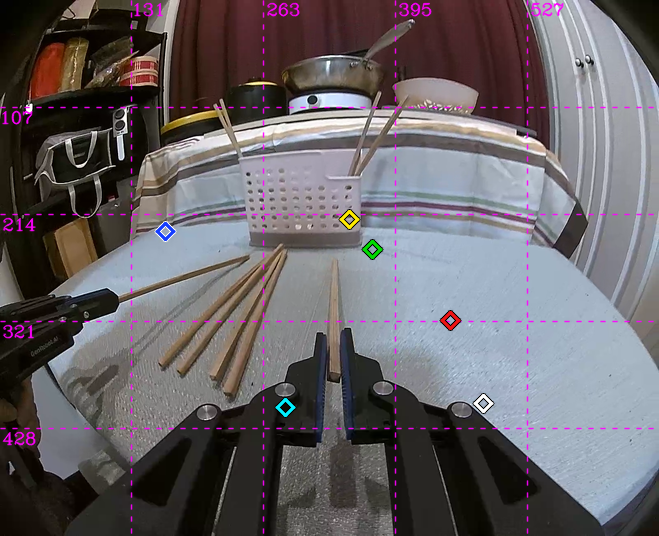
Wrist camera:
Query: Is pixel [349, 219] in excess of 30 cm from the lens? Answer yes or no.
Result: yes
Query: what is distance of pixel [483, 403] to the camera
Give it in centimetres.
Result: 13.5
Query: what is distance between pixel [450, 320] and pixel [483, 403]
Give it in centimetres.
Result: 9.4
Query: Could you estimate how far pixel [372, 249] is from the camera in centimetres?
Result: 36.5
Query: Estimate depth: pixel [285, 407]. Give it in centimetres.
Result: 7.2
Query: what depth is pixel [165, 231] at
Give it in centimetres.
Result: 54.4
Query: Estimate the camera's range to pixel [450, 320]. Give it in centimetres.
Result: 21.7
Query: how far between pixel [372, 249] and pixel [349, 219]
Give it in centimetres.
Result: 5.6
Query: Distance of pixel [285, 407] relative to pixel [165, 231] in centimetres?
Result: 65.1
